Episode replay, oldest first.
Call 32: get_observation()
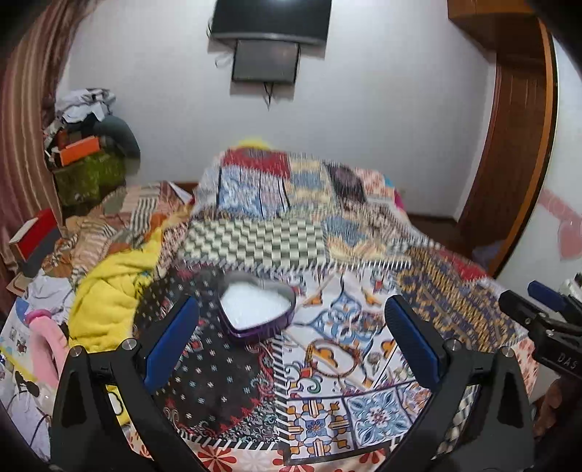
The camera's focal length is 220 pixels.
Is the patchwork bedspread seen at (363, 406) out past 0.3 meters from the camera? no
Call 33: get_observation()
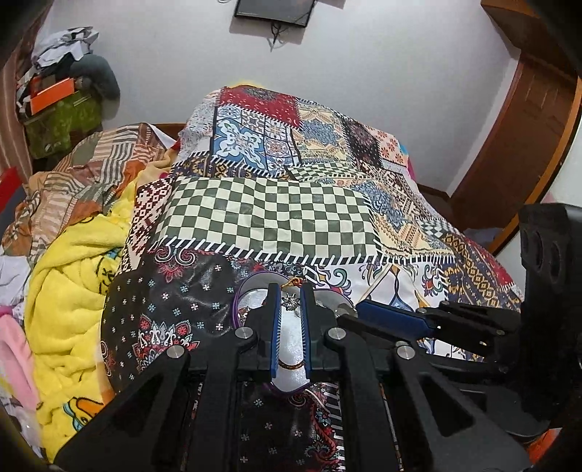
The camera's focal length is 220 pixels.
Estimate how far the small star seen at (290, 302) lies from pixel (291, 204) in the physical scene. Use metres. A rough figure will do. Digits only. 0.13
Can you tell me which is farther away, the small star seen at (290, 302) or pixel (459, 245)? pixel (459, 245)
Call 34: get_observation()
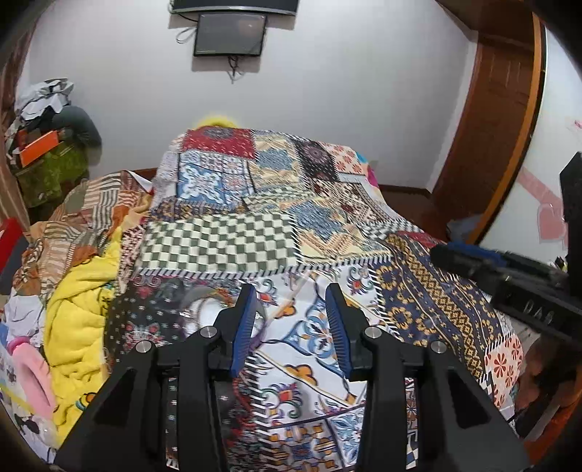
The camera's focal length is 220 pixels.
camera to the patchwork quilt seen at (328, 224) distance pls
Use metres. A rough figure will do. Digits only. 0.41
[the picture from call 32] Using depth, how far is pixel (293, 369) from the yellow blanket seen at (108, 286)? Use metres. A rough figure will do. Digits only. 0.35
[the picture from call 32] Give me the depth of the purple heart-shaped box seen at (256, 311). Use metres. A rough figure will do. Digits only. 0.25
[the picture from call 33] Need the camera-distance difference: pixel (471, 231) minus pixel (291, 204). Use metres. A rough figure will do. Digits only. 1.10
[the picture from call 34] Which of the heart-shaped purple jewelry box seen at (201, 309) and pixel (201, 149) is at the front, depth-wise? heart-shaped purple jewelry box seen at (201, 309)
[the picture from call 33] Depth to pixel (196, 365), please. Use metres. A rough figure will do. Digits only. 0.06
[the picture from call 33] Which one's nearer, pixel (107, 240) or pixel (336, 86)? pixel (107, 240)
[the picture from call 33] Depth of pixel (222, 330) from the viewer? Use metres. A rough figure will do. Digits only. 0.17
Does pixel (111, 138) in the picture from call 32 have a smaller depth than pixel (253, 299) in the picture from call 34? no
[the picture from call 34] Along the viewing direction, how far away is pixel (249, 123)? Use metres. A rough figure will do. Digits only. 1.31
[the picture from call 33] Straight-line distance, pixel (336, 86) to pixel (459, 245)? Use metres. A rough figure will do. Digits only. 1.27
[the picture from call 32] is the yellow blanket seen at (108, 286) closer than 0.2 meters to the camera no
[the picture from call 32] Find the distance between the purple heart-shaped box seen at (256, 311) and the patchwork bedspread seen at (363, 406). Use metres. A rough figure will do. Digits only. 0.17
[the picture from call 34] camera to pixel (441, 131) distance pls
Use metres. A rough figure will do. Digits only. 1.66
